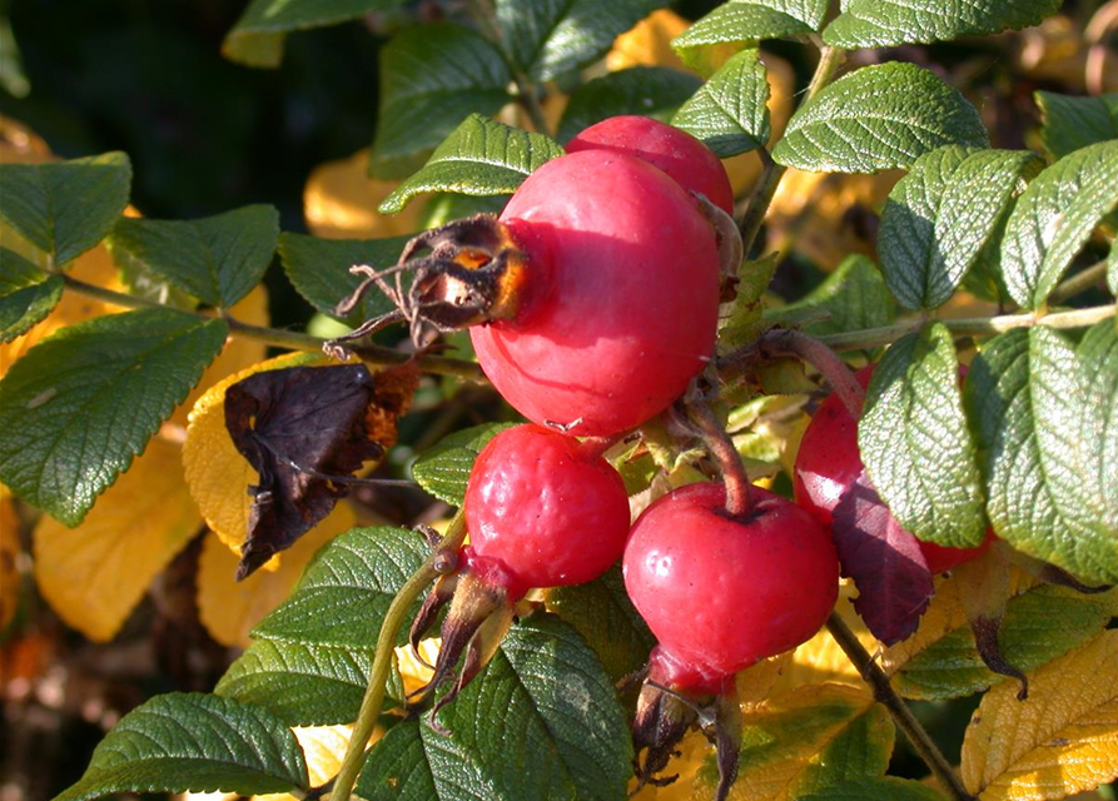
Compute the real length of the red fruit at (x=604, y=295). (Unit: inches) Round it. Format: JSON
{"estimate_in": 1}

How far away from the viewer does the red fruit at (x=604, y=295) sit (inches)? Round it. Format: JSON
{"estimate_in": 7}

I'd like the distance from the camera to the small red rose hip at (x=662, y=154). (Unit: inches) Round it. Format: JSON
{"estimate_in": 8}

